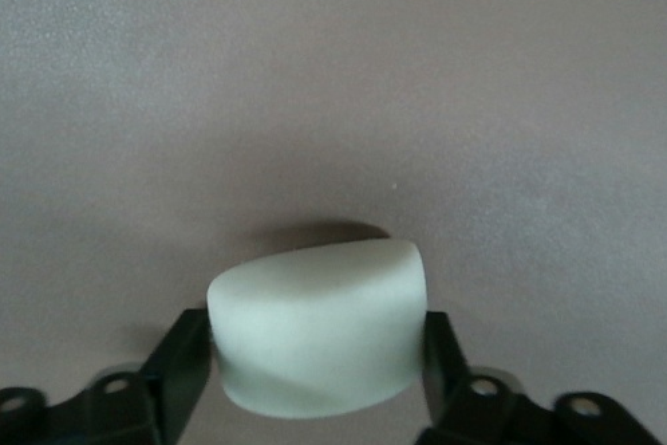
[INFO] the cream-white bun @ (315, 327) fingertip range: 41 mm
